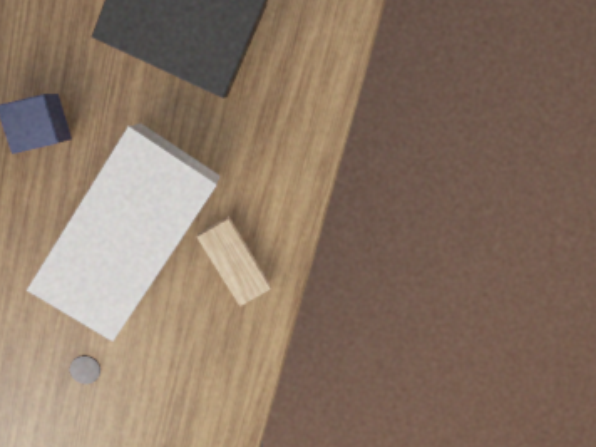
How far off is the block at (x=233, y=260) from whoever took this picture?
approximately 39.7 cm
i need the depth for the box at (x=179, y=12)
approximately 31.6 cm
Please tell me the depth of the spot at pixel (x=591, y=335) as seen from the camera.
approximately 146.9 cm
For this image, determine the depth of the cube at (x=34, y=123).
approximately 35.3 cm
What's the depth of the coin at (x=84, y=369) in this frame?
approximately 41.6 cm
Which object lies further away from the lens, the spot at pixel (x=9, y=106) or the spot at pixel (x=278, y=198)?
the spot at pixel (x=278, y=198)
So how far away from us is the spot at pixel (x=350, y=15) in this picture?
approximately 38.2 cm
